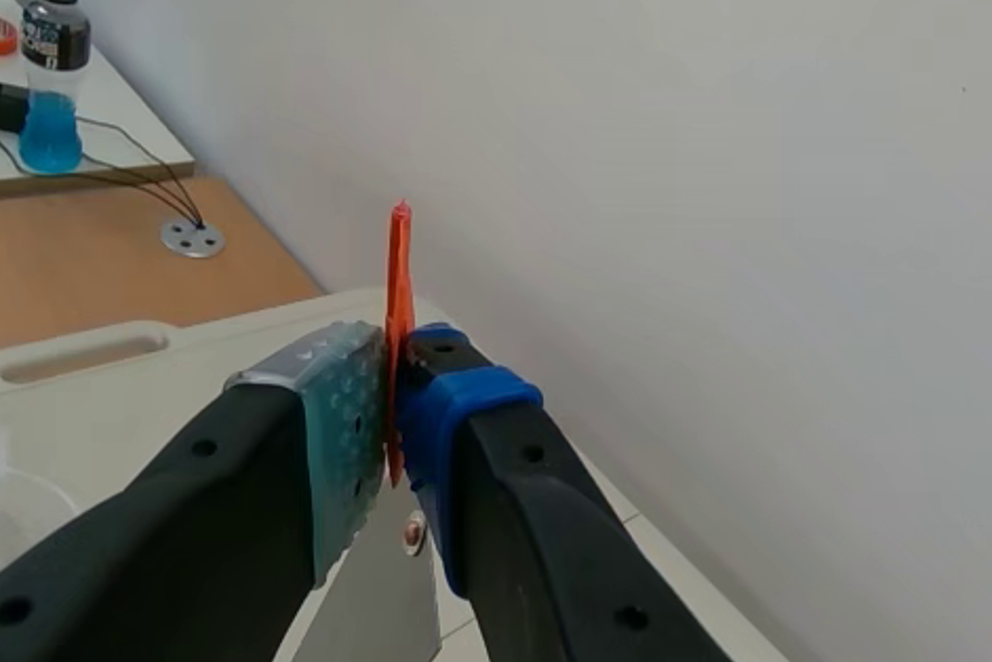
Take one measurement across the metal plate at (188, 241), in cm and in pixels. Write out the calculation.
True span: about 7.5 cm
Opposite edges: (160, 232), (224, 246)
Span in the image = sqrt((224 - 160)^2 + (246 - 232)^2) = 66 px
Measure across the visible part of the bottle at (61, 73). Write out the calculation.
True span: about 6.0 cm
Opposite edges: (27, 73), (82, 74)
Span in the image = sqrt((82 - 27)^2 + (74 - 73)^2) = 55 px
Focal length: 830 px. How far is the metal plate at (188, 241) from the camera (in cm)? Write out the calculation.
Distance from the camera = focal length * true span / span in the image = 830 * 7.5 / 66 = 94.3 cm
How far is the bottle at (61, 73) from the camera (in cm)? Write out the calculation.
Distance from the camera = focal length * true span / span in the image = 830 * 6.0 / 55 = 90.5 cm
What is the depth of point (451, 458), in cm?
10.4
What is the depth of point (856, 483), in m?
0.596
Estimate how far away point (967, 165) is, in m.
0.501
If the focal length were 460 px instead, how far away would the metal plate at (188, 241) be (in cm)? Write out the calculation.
Distance from the camera = focal length * true span / span in the image = 460 * 7.5 / 66 = 52.3 cm
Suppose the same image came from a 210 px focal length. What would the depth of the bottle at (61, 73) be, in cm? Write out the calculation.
Distance from the camera = focal length * true span / span in the image = 210 * 6.0 / 55 = 22.9 cm
